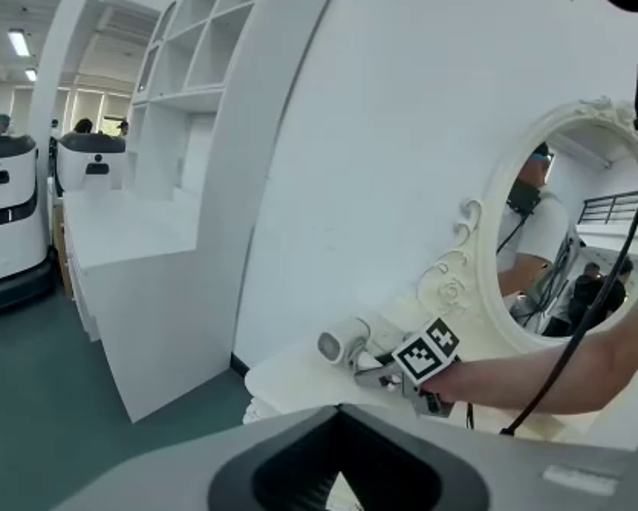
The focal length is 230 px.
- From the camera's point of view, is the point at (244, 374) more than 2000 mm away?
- no
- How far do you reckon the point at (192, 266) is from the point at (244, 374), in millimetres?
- roughly 737 mm
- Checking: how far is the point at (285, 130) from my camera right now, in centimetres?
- roughly 84.6 cm
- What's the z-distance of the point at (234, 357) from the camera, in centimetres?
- roughly 119.8 cm
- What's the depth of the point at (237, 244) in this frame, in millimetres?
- roughly 935 mm
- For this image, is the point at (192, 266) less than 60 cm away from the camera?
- no
